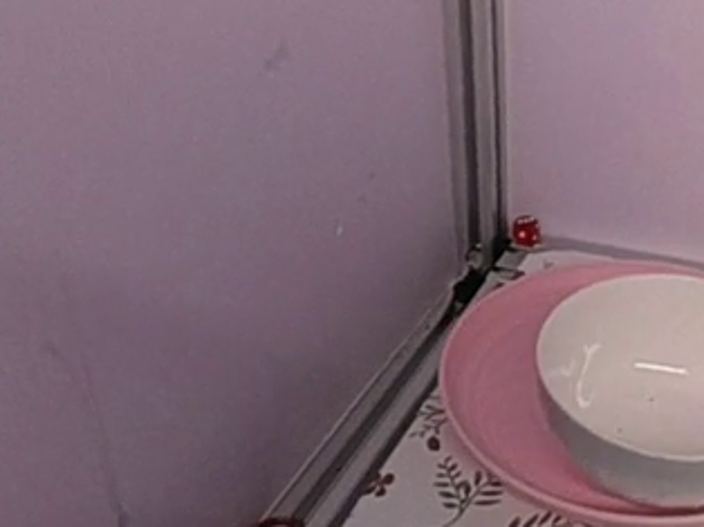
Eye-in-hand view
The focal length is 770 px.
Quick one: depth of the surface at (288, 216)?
37.0 centimeters
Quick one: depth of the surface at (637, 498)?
26.7 centimeters
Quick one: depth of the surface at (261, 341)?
36.6 centimeters
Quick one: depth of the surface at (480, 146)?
52.4 centimeters
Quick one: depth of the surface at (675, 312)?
32.3 centimeters
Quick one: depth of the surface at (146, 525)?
31.0 centimeters
